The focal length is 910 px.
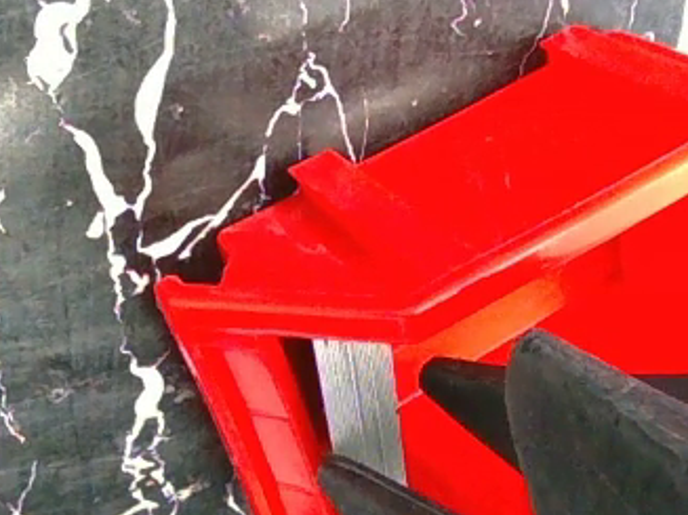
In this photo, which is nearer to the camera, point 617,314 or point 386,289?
point 386,289

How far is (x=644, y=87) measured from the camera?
10.10 inches

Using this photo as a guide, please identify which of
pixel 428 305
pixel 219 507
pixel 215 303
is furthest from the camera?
pixel 219 507

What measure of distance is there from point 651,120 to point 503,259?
0.233 ft

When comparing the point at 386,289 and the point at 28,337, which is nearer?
the point at 386,289

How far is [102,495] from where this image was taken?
276 mm

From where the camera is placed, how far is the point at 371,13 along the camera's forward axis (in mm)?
249

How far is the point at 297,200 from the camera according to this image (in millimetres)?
256

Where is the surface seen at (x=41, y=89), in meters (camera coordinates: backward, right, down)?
(-0.210, -0.072, -0.040)

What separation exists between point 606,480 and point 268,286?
12.3 centimetres

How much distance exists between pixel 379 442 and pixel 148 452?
8.3cm

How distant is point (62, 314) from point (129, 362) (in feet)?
0.09

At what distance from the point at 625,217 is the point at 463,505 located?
10.9cm

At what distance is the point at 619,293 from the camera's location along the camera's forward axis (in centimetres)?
33.0

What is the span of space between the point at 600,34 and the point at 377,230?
0.11 meters

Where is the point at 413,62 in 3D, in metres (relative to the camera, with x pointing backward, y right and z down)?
(-0.264, 0.019, -0.056)

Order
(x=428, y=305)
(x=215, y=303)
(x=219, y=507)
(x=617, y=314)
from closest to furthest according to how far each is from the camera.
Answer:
(x=428, y=305) < (x=215, y=303) < (x=219, y=507) < (x=617, y=314)

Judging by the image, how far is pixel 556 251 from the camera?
0.682 feet

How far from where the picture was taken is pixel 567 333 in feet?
1.10

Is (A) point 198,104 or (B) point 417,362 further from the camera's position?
(B) point 417,362

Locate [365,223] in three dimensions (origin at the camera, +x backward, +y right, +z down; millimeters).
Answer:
(-231, 5, -9)

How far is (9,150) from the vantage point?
0.21 m

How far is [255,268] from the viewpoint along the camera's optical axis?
9.37 inches
